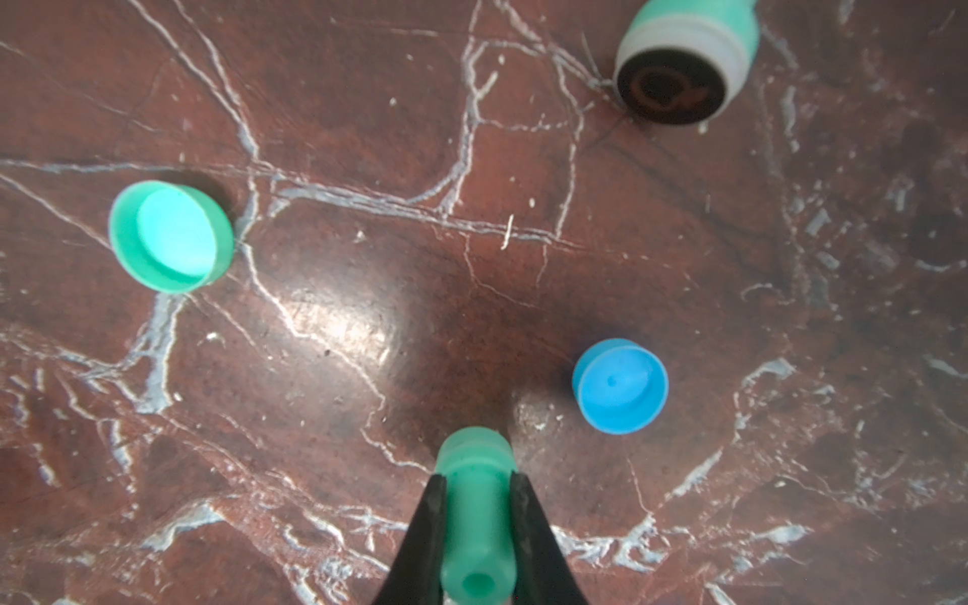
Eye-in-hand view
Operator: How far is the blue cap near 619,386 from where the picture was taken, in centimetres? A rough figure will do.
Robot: 11 cm
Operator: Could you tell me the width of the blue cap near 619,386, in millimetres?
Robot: 28 mm
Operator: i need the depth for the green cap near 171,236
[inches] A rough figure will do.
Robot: 4 in
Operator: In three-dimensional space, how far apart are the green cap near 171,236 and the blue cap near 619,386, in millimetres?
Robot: 136 mm
